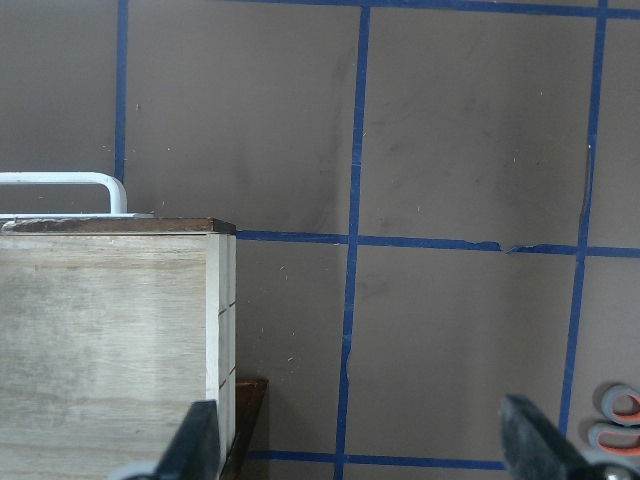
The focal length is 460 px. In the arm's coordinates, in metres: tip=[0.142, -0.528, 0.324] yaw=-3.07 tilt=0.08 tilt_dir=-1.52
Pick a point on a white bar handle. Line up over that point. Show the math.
White bar handle: pixel (7, 177)
Going straight down, the gripper lands at: (336, 288)
Error right in the picture: about -0.248 m
Error up in the picture: about 0.106 m
Picture right, in the arm's axes = (cos(yaw), sin(yaw)) = (cos(-3.07), sin(-3.07)) = (-0.997, -0.072)
Picture up, in the arm's axes = (-sin(yaw), cos(yaw)) = (0.072, -0.997)
Move = error right * picture right + error up * picture up = -0.248 * (-0.997, -0.072) + 0.106 * (0.072, -0.997) = (0.255, -0.088) m
Goal = tip + move = (0.142, -0.528) + (0.255, -0.088) = (0.397, -0.616) m
Distance to move = sqrt(0.255^2 + (-0.088)^2) = 0.270 m
Lined up before the move (within 0.02 m)? 0.270 >= 0.02, so no
